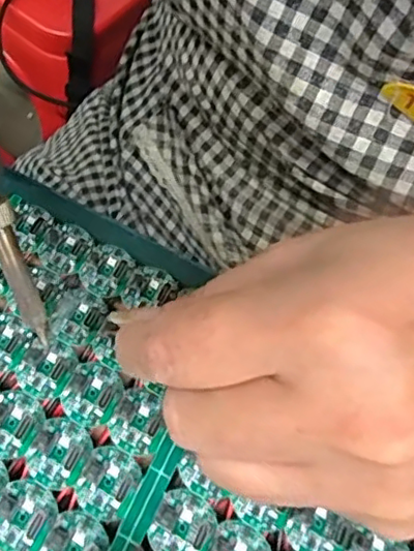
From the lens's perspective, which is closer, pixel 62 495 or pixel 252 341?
pixel 252 341

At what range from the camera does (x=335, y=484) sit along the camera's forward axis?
0.499ft

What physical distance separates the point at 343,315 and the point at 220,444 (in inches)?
1.78

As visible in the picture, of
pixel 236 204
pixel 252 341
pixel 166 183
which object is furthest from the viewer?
pixel 166 183

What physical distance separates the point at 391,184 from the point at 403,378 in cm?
11.7

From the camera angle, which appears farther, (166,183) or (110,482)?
(166,183)

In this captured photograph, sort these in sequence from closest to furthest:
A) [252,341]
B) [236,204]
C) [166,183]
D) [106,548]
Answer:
[252,341] < [106,548] < [236,204] < [166,183]

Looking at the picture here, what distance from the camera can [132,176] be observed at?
377 millimetres

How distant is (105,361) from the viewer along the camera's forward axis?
0.217 metres

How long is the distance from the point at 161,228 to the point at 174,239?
0.013 m

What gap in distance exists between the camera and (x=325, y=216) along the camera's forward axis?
304mm

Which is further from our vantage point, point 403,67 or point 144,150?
point 144,150

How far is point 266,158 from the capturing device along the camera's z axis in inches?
11.83

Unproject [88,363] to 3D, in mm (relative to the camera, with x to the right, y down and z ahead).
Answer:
(-43, 31, 215)

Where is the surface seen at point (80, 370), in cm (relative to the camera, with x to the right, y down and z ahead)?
(-4.5, 3.3, 21.3)

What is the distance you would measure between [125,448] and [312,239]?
0.092m

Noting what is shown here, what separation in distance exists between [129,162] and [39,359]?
19.6 cm

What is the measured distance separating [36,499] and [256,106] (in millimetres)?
181

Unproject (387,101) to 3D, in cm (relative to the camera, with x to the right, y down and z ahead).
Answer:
(6.3, -6.3, 22.4)

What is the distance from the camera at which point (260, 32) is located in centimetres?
21.7

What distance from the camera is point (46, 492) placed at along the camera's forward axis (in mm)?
195

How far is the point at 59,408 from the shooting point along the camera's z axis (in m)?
0.207

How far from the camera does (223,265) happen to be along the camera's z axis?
352 mm
